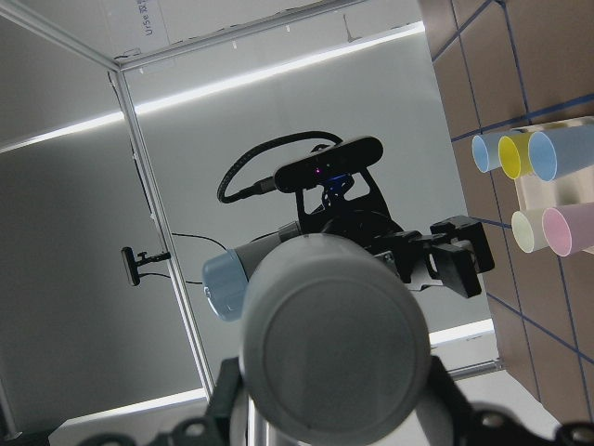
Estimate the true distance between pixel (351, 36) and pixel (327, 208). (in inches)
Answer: 77.0
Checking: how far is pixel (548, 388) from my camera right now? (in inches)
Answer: 41.1
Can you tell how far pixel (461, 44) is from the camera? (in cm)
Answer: 102.2
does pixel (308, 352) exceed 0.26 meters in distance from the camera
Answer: no
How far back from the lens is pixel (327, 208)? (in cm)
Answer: 35.7
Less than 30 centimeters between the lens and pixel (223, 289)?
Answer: no
